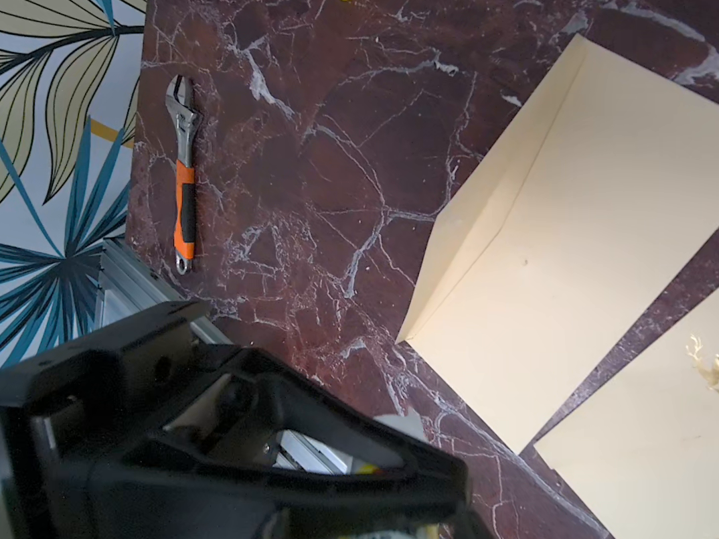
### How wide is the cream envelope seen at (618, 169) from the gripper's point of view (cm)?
12.6 cm

